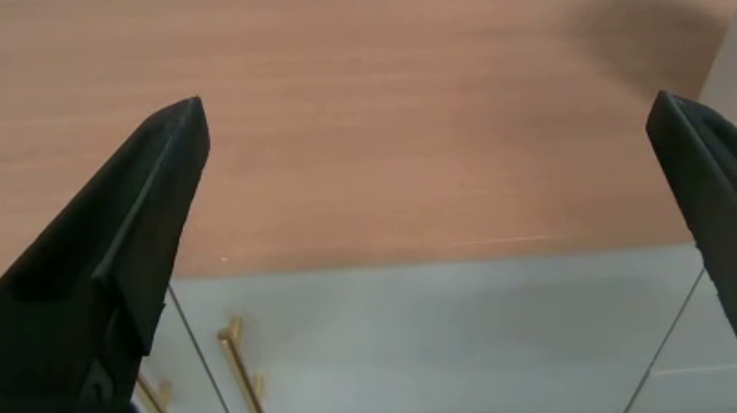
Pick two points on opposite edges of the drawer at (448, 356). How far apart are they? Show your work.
True span: about 39.8 cm
Opposite edges: (213, 373), (660, 342)
Span in pixels = sqrt((660 - 213)^2 + (373 - 342)^2) = 448 px
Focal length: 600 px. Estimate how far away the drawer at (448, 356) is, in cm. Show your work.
Distance from the camera = focal length * true span / span in pixels = 600 * 39.8 / 448 = 53.3 cm
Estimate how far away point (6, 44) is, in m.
0.58
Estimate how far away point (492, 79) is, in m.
0.53
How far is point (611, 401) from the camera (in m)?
0.64
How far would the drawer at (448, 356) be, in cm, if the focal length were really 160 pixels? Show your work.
Distance from the camera = focal length * true span / span in pixels = 160 * 39.8 / 448 = 14.2 cm
